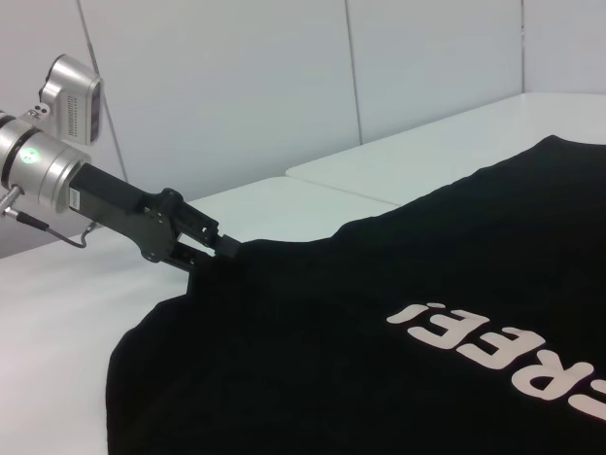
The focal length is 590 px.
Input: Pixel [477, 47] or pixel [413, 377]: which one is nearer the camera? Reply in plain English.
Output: Pixel [413, 377] is closer to the camera.
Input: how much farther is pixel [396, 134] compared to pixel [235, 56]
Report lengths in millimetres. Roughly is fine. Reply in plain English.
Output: Pixel [396, 134] is farther by 141 millimetres.
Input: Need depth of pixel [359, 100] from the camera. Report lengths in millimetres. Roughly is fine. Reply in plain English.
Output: 1028 millimetres from the camera.
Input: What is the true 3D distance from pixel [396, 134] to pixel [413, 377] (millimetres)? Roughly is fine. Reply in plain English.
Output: I get 737 millimetres.
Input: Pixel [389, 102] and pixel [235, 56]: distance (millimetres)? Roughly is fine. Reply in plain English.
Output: About 302 millimetres apart.
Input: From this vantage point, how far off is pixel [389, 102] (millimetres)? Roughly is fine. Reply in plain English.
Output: Around 1059 millimetres.
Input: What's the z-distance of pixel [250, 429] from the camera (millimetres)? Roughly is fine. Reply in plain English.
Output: Close to 349 millimetres.
